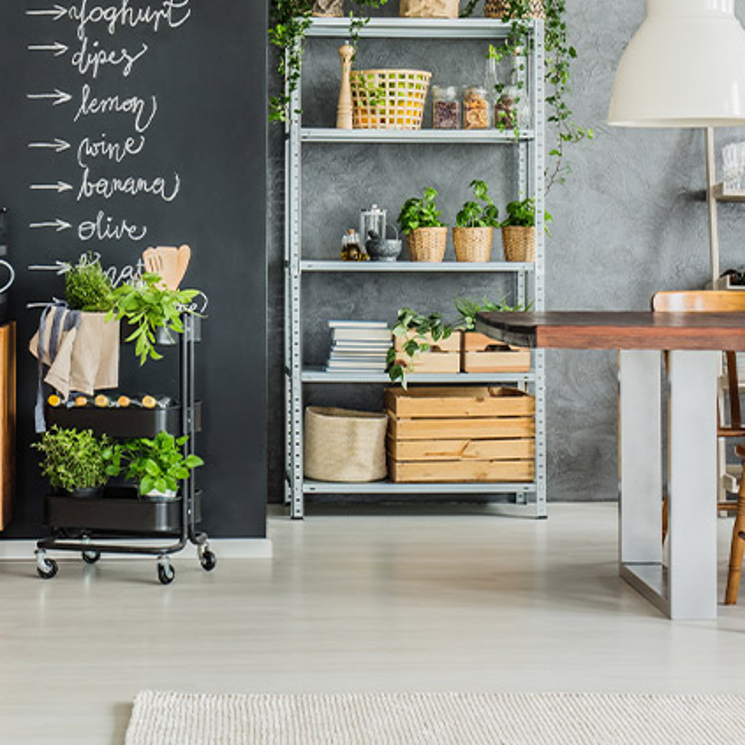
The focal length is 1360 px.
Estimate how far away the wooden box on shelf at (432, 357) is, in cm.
547.7
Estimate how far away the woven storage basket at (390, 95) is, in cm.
544.9
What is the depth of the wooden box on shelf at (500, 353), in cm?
552.0
